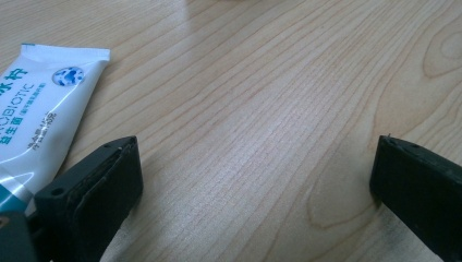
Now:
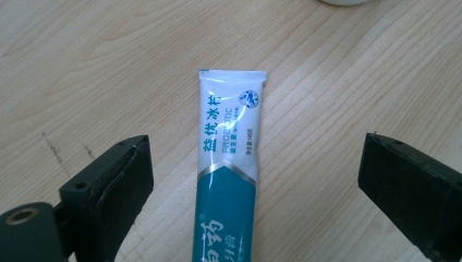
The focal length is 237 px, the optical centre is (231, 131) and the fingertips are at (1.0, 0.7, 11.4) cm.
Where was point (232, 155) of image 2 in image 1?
[2, 147]
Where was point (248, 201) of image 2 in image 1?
out of view
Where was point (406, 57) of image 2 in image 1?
[295, 47]
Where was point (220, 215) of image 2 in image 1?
out of view
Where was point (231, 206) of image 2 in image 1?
out of view
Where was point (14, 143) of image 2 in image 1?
out of view
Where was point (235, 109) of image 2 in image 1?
[40, 86]
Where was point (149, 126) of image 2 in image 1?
out of view
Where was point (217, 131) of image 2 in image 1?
out of view
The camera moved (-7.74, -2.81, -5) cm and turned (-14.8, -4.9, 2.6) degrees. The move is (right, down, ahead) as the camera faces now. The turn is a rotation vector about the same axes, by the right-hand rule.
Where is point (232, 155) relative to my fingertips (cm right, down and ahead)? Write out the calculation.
Match in image 1: (2, 147)
Lens distortion: small
Without the rotation = (2, 147) rotated by (14.8, 4.9, -2.6) degrees = (36, 96)
Parallax in x = 36 - 232 = -196 px
Pixels from centre = 36 - 231 = -195 px
Depth = (focal length · move right - pixels from centre · move ahead) / parallax = (237 · (-7.74) - (-195) · (-5)) / (-196) = (-1834.38 - 975) / (-196) = -2809.38 / (-196) = 14.3 cm
Right of the camera = (x - centre x) · depth / focal length = (232 - 231) · 14.3 / 237 = 0.1 cm
Down from the camera = (y - centre y) · depth / focal length = (155 - 131) · 14.3 / 237 = 1.4 cm
Offset = (right, down, depth) - fingertips = (0.1, 1.4, 14.3) - (1.0, 0.7, 11.4) = (-0.9, 0.7, 2.9) cm
Between the fingers? no
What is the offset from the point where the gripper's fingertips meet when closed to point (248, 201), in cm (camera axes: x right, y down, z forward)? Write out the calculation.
Match in image 1: out of view, so can't triangulate
Estimated depth ≈ 13.6 cm
Right of the camera = (x - centre x) · depth / focal length = (248 - 231) · 13.6 / 237 = 1.0 cm
Down from the camera = (y - centre y) · depth / focal length = (201 - 131) · 13.6 / 237 = 4.0 cm
Offset = (right, down, depth) - fingertips = (1.0, 4.0, 13.6) - (1.0, 0.7, 11.4) = (0.0, 3.3, 2.2) cm
Between the fingers? no
